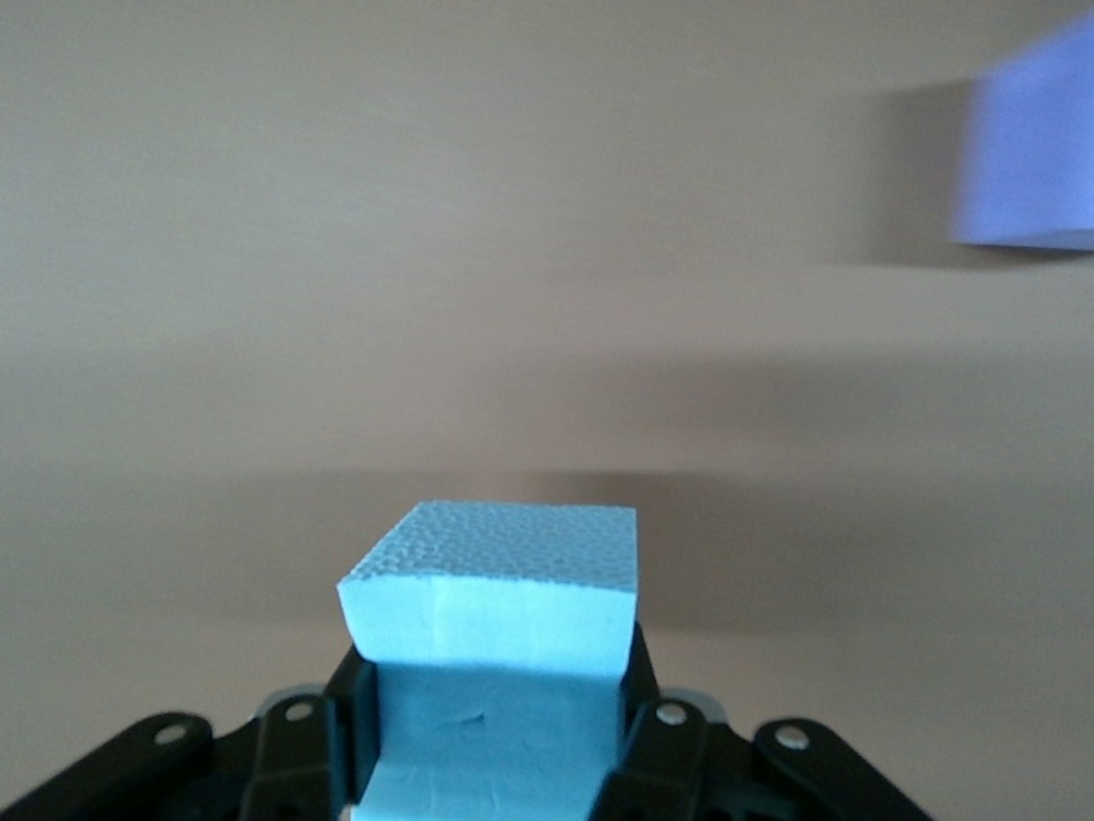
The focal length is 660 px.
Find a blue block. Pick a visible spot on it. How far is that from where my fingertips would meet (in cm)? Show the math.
Where the fingertips would meet: pixel (507, 654), depth ≈ 16.4 cm
Blue block: pixel (491, 611), depth ≈ 12.9 cm
Forward = object depth - fingertip depth = 12.9 - 16.4 = -3.5 cm
Right of the fingertips ≈ -0.1 cm
Down from the fingertips ≈ -2.1 cm
Straight-line distance = sqrt(forward^2 + right^2 + down^2) = sqrt((-3.5)^2 + (-0.1)^2 + (-2.1)^2) = 4.1 cm
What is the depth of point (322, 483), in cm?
27.9
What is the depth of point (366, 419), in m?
0.272
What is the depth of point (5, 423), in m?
0.282
